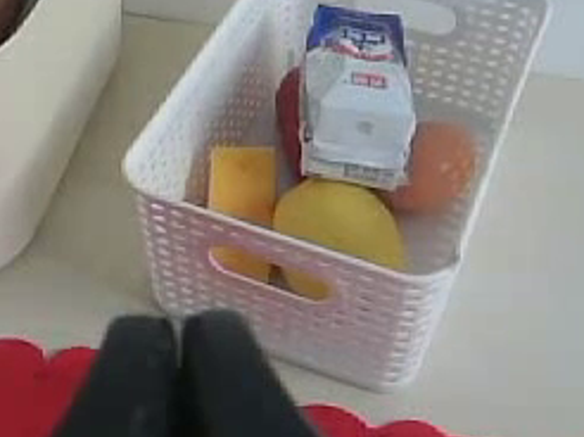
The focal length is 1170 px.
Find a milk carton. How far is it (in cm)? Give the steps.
Location: (359, 103)
Edge pixels: (302, 97), (411, 97)
Apparent size = 411 - 302 = 109 px
Actual size ≈ 5.0 cm
Depth = focal length · actual size / apparent size = 1170 · 5.0 / 109 = 53.7 cm
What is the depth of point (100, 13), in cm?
62.2
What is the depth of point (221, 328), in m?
0.112
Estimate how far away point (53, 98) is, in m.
0.568
